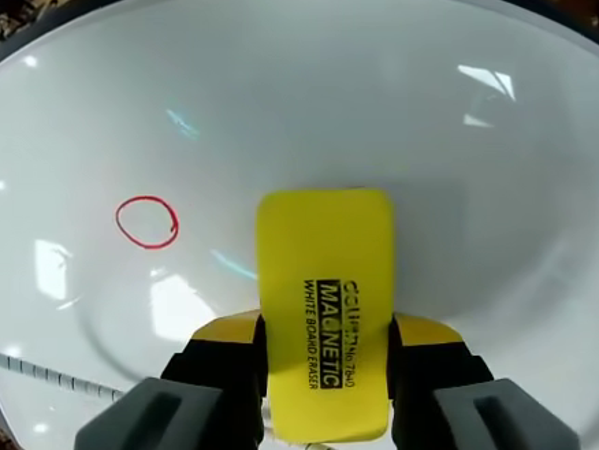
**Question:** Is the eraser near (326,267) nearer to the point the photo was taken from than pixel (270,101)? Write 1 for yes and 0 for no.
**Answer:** 1

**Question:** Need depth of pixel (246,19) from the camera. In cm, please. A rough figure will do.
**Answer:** ~13 cm

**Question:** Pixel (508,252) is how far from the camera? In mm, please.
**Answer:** ~117 mm

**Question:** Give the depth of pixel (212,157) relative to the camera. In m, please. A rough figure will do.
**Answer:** ~0.13 m

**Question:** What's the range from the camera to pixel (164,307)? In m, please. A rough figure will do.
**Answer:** ~0.13 m

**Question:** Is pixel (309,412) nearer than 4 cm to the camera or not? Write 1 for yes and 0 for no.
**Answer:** 0

